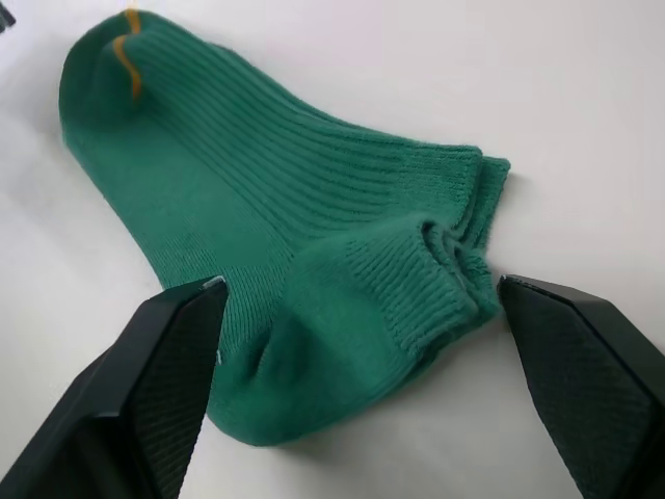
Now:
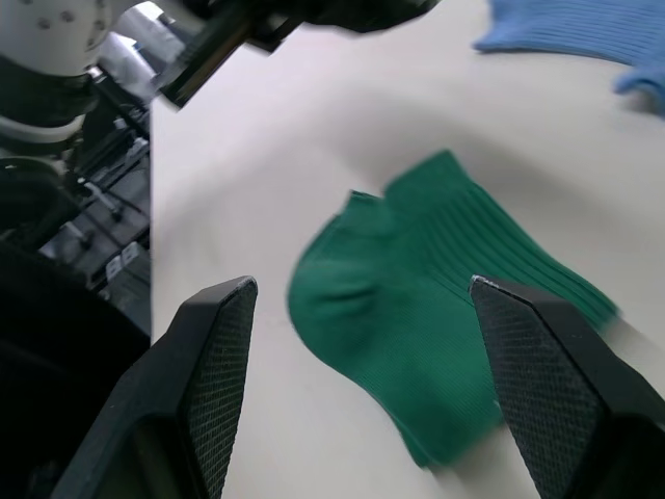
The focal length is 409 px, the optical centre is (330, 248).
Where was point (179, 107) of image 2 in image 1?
out of view
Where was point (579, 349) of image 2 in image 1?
on the gripper
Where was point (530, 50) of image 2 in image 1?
out of view
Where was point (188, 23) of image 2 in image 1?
out of view
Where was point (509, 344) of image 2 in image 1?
on the gripper
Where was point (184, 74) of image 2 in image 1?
out of view
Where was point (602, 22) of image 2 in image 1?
out of view
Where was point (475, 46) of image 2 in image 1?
out of view
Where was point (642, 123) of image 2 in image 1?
out of view
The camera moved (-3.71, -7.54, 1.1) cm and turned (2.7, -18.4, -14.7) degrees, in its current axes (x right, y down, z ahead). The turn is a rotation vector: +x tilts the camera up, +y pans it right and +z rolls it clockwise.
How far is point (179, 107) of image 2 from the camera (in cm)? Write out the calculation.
In image 1: out of view, so can't triangulate
Depth by eye ≈ 15.6 cm
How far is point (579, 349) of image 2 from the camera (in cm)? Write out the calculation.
In image 1: it moves with the camera, so can't triangulate
Depth by eye ≈ 6.5 cm
